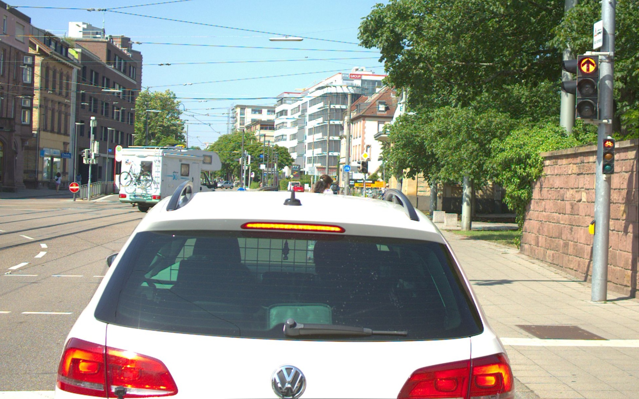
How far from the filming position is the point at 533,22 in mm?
25465

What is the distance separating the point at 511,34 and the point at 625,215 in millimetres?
11361

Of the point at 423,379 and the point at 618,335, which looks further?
the point at 618,335

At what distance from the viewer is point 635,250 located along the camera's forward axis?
51.7ft

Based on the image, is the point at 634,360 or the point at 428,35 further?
the point at 428,35

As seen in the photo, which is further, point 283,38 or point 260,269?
point 283,38

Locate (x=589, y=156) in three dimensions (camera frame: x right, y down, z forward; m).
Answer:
(4.41, -0.62, 18.44)

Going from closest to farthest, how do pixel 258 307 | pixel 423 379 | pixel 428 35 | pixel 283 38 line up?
pixel 423 379, pixel 258 307, pixel 428 35, pixel 283 38

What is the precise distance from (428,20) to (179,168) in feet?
88.4

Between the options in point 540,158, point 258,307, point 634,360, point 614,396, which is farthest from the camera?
point 540,158

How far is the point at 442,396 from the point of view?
3625 mm

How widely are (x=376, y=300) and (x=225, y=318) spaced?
20.1 inches

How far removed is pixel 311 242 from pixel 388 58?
26489mm

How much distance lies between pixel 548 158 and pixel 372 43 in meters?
7.80

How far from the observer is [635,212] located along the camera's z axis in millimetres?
15799

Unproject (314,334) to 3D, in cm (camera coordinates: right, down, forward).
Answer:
(-1, 45, 375)

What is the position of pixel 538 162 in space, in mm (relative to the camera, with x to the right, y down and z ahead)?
(4190, -630, 21567)

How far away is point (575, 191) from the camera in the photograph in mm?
19426

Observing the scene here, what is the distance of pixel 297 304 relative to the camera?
12.3 ft

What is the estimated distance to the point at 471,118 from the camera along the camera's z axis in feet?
127

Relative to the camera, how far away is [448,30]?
25.1 meters

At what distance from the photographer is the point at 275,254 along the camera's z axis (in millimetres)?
3881

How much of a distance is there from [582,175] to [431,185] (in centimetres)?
3991
